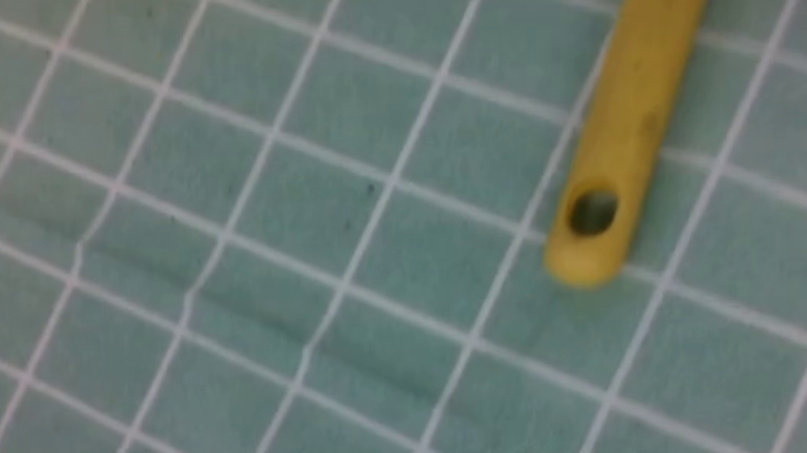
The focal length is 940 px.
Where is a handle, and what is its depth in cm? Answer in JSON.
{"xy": [652, 42], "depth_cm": 28.3}
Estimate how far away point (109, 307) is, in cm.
34.0
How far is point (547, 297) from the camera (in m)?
0.298
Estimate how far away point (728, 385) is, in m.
0.280
